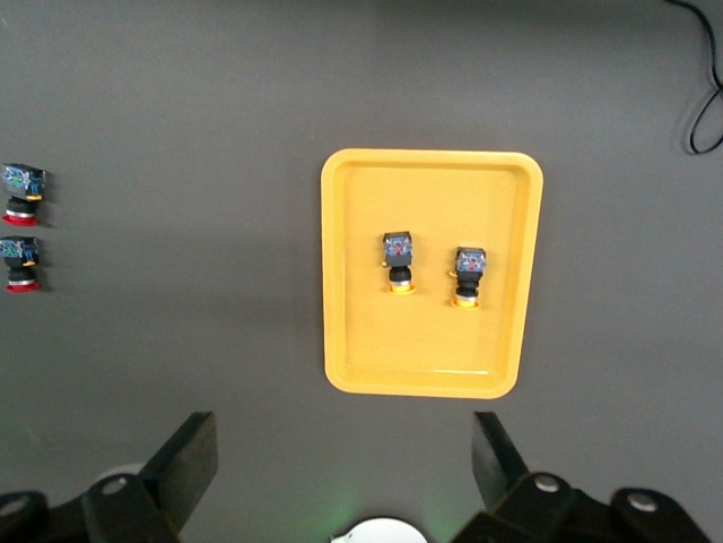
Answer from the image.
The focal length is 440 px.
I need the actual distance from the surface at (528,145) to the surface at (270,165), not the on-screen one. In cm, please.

32.3 cm

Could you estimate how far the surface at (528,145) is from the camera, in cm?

53.1 cm

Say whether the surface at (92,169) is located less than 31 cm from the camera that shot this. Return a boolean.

false

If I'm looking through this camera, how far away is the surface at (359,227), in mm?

574 mm

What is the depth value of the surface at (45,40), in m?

0.537 m

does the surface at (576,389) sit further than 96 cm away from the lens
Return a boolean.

false

